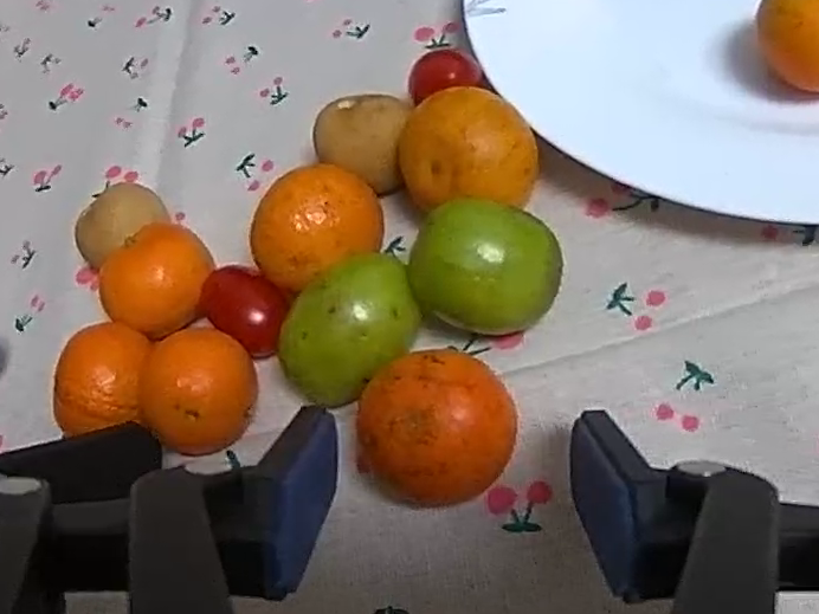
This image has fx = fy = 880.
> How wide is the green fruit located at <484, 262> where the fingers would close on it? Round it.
3 cm
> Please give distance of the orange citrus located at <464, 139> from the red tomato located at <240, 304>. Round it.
7 cm
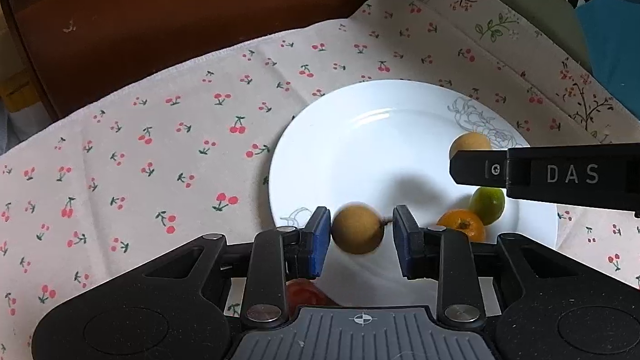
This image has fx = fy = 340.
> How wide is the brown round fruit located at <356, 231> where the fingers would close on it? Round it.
2 cm
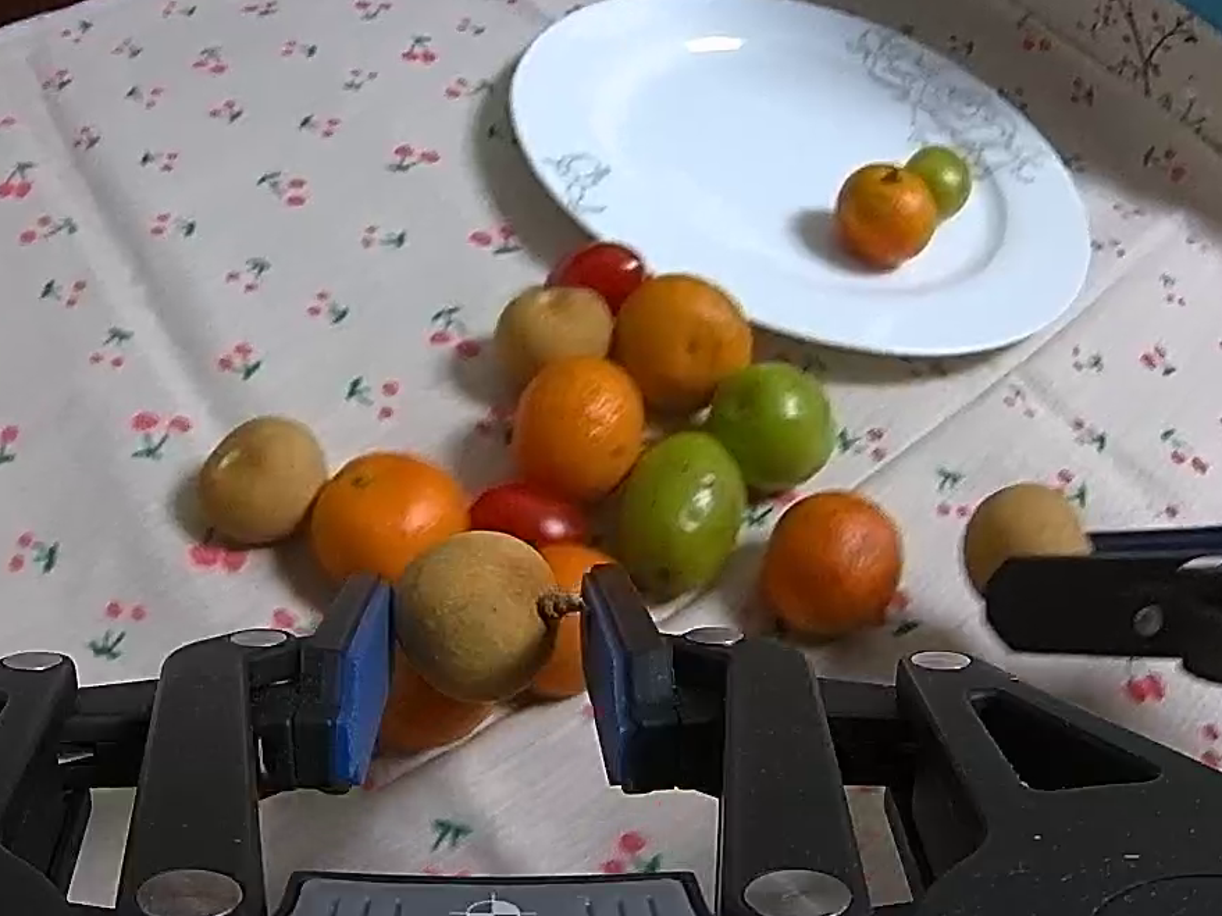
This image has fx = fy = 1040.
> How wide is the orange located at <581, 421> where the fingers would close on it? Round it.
3 cm
